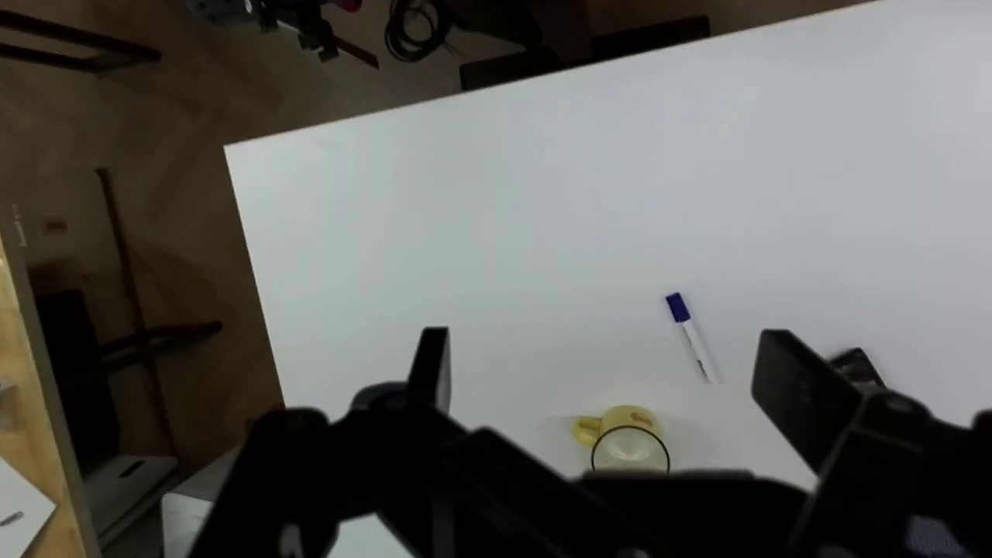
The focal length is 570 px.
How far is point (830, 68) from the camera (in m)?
0.663
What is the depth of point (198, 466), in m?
2.016
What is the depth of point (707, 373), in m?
0.750
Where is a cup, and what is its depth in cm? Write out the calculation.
Pixel: (632, 418)
Endpoints: (574, 437), (662, 438)
Size in pixels = √((662 − 574)² + (438 − 437)²) = 88 px
Actual size ≈ 11.2 cm
Depth = focal length × actual size ÷ size in pixels = 570 × 11.2 ÷ 88 = 72.5 cm
